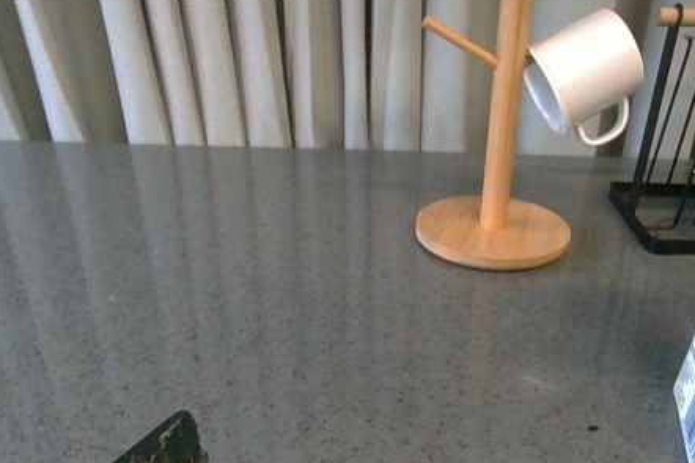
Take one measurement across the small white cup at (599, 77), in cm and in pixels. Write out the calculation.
Real span ≈ 8.5 cm
Endpoints: (540, 110), (641, 55)
Span in pixels = √((641 − 540)² + (110 − 55)²) = 115 px
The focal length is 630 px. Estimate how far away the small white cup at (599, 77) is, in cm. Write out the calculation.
Depth = focal length × real span / span in pixels = 630 × 8.5 / 115 = 46.6 cm
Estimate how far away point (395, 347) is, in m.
0.390
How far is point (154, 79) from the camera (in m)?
0.699
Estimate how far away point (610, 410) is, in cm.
34.5
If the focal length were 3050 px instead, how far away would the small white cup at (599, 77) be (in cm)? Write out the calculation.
Depth = focal length × real span / span in pixels = 3050 × 8.5 / 115 = 225.4 cm
